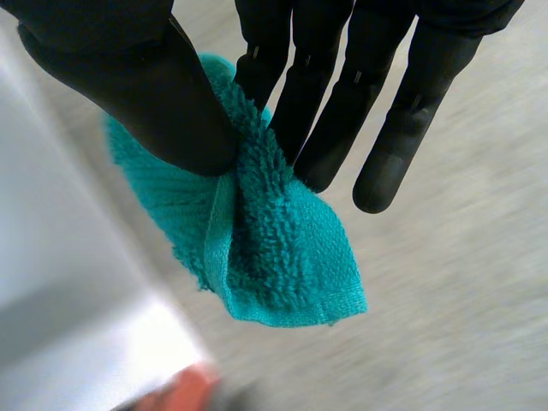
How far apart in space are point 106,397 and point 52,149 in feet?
1.332

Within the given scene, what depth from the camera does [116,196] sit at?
2.011 feet

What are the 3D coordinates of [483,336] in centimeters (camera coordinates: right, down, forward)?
(36.6, 23.0, 57.6)

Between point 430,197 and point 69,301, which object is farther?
point 430,197

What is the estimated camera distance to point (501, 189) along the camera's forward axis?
21.73 inches

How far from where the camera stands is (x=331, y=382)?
0.609 metres

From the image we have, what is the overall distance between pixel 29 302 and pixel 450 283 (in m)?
0.610

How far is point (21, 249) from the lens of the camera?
398mm

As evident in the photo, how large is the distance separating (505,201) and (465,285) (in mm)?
155

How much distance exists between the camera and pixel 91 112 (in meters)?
0.604

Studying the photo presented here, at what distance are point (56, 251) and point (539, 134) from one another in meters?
0.745

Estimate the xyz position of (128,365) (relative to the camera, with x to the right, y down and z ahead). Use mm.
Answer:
(-190, 218, 448)

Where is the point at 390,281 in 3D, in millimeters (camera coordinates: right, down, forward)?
(207, 136, 583)

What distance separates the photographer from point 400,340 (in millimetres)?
590

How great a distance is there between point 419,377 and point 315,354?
188 mm

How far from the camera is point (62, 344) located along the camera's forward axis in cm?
37.6

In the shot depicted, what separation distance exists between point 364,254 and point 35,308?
0.474 m

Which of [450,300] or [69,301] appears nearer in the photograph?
[69,301]

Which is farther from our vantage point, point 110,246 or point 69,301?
point 110,246

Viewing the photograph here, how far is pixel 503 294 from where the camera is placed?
0.567m

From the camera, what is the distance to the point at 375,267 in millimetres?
583
